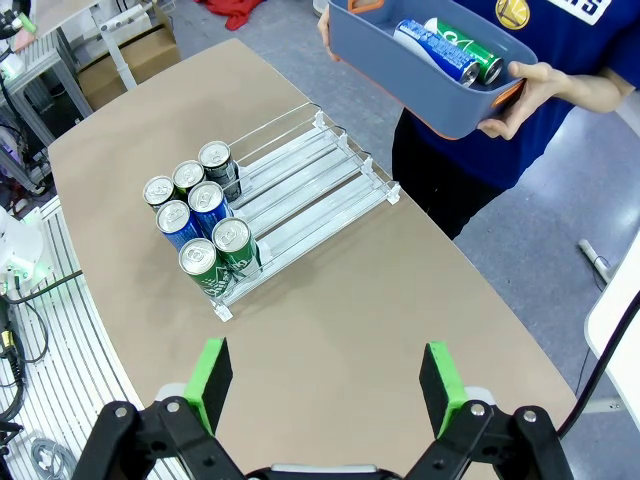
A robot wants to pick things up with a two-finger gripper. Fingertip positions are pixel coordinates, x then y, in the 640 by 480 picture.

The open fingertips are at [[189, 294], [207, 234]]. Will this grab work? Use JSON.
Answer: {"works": true}

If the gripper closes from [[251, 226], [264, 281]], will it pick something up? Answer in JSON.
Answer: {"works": false, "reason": "slips"}

